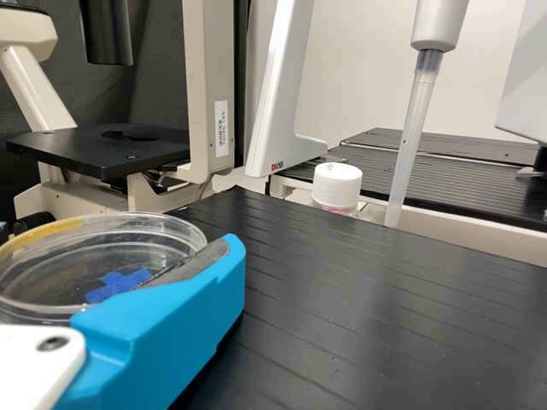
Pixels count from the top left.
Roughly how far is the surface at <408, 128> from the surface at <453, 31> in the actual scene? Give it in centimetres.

7.3 cm

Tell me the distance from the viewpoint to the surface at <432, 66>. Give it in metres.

0.289 m

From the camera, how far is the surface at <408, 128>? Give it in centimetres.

30.3 cm

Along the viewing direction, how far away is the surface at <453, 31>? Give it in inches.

10.9 in

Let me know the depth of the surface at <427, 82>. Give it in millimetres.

293 mm

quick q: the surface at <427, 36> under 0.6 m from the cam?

yep

